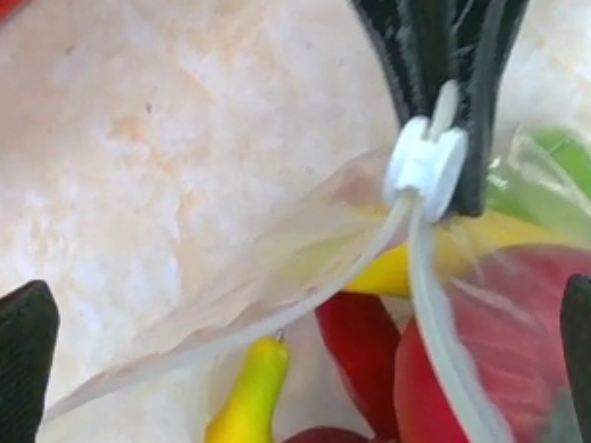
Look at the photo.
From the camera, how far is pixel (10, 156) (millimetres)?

462 millimetres.

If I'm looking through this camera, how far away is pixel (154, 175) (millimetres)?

431 millimetres.

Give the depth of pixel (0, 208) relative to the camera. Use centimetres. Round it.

46 centimetres.

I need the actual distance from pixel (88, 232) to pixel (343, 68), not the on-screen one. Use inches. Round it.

6 inches.

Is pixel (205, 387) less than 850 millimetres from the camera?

Yes.

